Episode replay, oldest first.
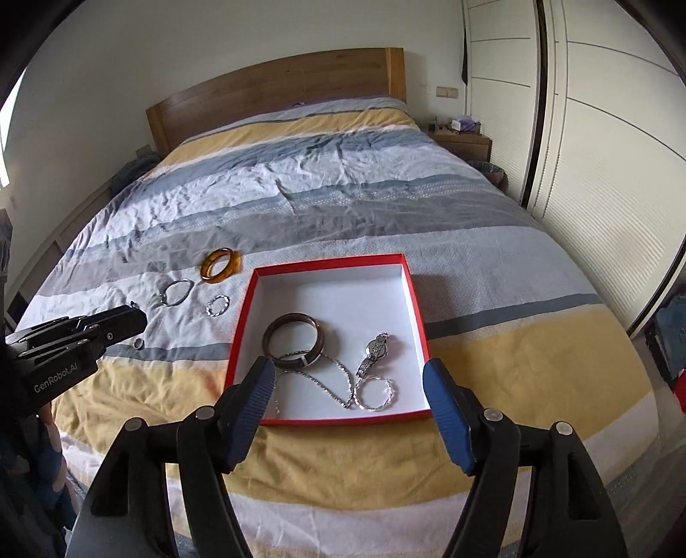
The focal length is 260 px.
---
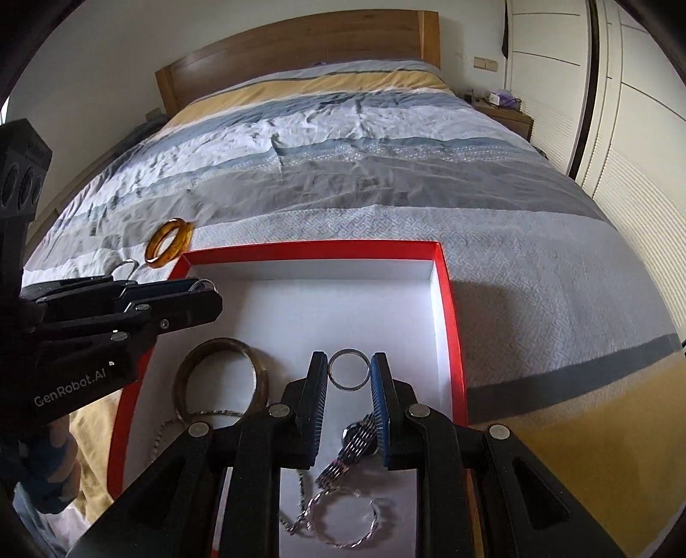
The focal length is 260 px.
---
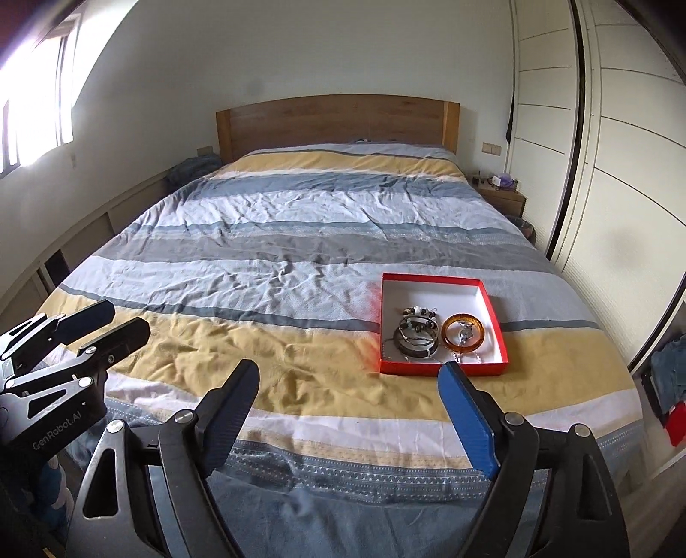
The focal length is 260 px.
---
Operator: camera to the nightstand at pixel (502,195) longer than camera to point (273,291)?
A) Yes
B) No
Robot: A
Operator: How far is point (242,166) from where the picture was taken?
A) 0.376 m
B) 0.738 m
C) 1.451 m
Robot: C
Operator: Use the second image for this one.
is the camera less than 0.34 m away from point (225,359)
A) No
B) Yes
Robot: B
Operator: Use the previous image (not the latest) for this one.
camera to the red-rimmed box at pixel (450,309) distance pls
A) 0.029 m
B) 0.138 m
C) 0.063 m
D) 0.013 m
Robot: B
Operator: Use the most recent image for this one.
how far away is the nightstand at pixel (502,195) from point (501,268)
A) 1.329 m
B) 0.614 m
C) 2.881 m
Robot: A
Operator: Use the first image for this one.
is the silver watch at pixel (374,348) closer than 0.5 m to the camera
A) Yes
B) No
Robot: A
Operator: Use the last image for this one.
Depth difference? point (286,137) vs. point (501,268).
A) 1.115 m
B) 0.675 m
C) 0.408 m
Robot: A
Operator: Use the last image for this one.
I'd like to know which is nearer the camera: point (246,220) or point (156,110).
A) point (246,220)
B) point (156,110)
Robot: A
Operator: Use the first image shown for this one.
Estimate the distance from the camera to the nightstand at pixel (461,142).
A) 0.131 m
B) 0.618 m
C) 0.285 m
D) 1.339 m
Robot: D
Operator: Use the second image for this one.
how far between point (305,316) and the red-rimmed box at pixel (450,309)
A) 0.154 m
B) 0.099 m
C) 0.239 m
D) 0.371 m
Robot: B
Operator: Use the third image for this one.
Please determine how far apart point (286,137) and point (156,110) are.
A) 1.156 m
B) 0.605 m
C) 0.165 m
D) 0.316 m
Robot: A
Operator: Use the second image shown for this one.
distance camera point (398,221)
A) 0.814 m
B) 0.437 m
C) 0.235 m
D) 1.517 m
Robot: C
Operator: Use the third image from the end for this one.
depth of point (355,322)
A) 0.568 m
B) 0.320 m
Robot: B
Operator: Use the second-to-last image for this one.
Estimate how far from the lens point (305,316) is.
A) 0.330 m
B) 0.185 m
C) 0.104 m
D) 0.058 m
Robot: B
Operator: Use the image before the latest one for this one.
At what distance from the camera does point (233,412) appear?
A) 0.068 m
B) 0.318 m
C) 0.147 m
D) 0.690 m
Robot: C
